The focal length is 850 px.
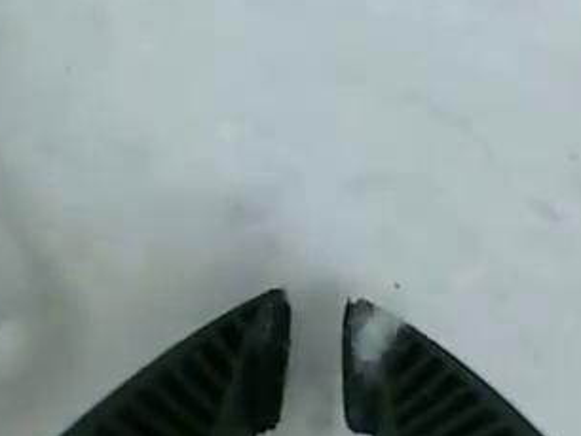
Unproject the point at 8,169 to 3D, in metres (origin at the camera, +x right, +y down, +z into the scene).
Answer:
(-0.043, -0.007, 0.134)

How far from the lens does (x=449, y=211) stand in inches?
5.06

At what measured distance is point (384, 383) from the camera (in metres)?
0.111

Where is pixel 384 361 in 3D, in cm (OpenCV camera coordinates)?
(1.3, 1.9, 11.5)

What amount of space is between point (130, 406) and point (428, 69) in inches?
2.42

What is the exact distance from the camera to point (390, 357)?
4.53 inches

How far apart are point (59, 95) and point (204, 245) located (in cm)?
3.1

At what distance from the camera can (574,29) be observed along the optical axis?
0.387ft

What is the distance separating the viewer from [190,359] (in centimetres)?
11.7

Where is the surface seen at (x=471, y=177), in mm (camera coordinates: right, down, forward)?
(27, -6, 126)

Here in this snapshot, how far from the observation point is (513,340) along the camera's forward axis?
5.32 inches

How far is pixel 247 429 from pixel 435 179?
0.150ft

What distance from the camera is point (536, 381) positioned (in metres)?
0.137

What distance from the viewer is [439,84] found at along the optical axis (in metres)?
0.122

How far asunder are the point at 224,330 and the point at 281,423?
3.2cm

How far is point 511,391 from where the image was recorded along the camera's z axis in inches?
5.45

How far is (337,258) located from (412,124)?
0.080ft
